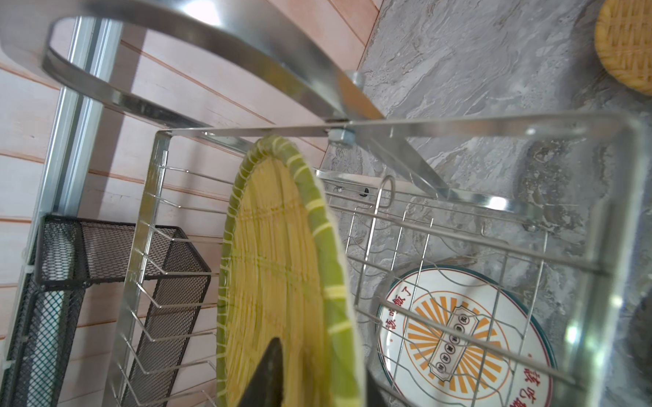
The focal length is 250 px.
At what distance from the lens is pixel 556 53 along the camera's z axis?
0.323 meters

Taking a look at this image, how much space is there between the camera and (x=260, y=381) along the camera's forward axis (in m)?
0.070

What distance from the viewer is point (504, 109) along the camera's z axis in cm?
34.5

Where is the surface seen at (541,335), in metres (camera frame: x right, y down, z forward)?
(0.243, 0.140, 0.295)

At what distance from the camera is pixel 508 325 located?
31.1 cm

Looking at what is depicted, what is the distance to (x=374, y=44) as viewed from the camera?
0.473m

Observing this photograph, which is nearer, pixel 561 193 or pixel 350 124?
pixel 350 124

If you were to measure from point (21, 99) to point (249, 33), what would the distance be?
0.322 metres

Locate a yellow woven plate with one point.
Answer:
(277, 270)

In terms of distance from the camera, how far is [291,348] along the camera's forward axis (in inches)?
4.08

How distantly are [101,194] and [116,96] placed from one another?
0.664ft

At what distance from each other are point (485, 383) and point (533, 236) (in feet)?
0.588

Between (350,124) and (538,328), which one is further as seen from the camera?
(538,328)

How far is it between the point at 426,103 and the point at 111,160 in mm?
445

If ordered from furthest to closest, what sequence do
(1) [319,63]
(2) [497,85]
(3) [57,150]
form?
(2) [497,85] > (3) [57,150] > (1) [319,63]

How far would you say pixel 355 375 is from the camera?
5.4 centimetres

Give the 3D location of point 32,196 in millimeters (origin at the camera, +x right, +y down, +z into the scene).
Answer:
(-314, -8, 244)

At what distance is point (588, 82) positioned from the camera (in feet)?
0.994
